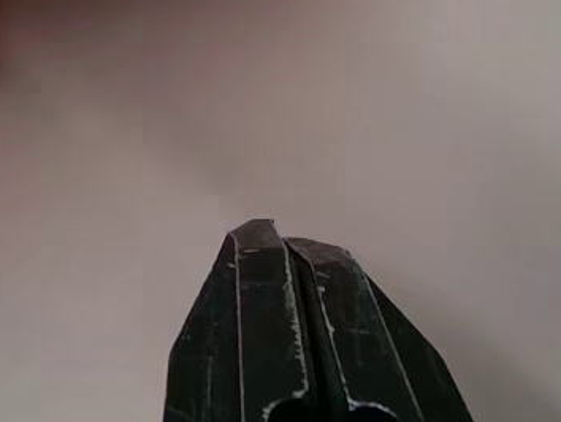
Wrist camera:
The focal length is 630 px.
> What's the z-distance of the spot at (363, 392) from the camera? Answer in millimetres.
62 millimetres
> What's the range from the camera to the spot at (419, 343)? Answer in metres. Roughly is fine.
0.07 metres
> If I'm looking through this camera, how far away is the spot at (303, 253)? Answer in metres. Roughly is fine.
0.08 metres
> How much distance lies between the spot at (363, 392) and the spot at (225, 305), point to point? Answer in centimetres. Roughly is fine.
2 centimetres
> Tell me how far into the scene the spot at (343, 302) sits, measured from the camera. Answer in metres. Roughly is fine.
0.07 metres
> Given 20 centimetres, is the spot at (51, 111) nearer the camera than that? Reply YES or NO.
YES
